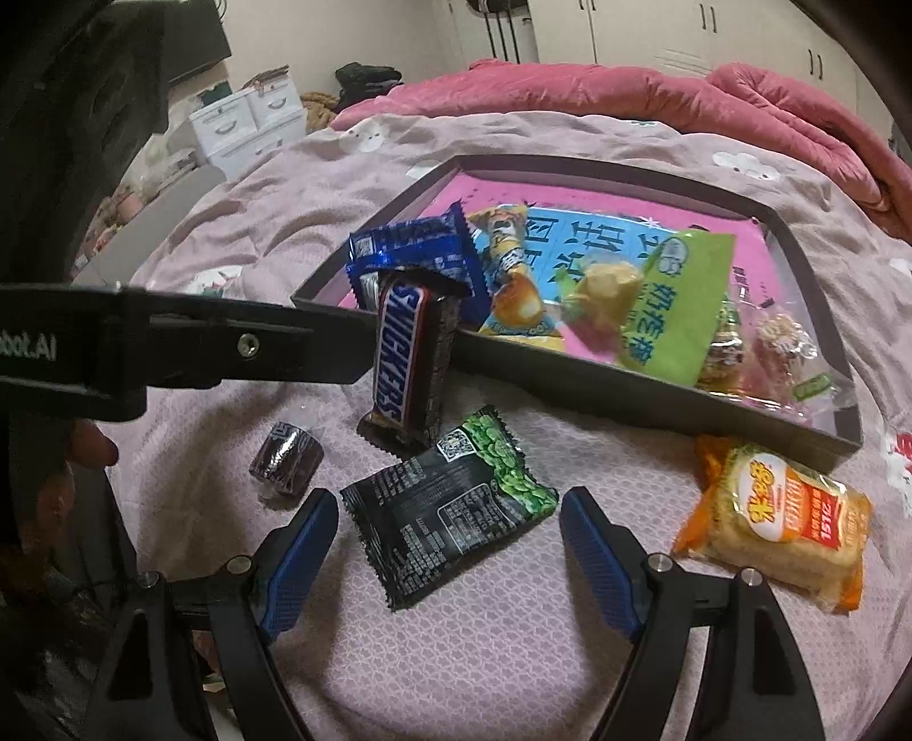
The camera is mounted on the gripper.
Query: To crop the lime green packet at 672,320 out of this picture while leaving the black-green snack packet at 428,511 in, which edge, left or right, should the crop come from?
Result: right
Query: In the picture, is moving to the lime green packet at 672,320 from the centre a move away from or towards the right edge?
Result: towards
Query: If a printer prints this photo starting from its top edge, which of the black-green snack packet at 428,511 or the lime green packet at 672,320 gets printed first?
Result: the lime green packet
